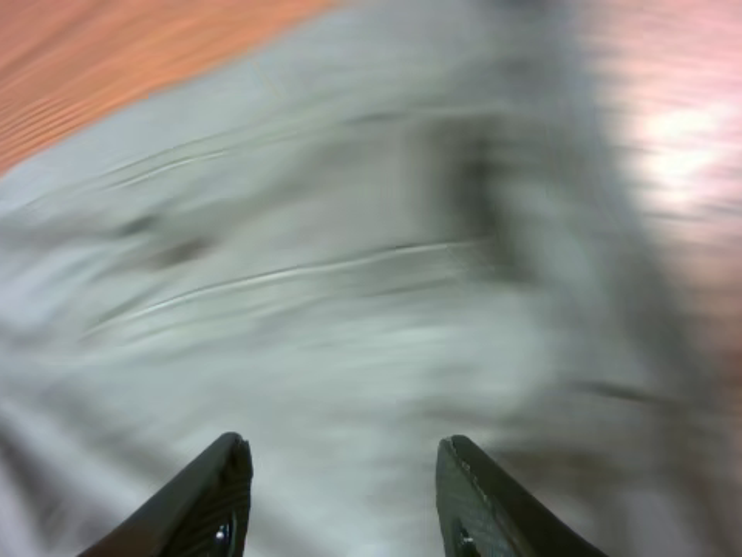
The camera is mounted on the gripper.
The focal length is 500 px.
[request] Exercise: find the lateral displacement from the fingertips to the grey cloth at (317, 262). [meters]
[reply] Left: 0.010 m.
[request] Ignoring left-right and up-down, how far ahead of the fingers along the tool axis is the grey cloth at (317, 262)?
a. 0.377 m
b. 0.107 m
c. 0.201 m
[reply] b.
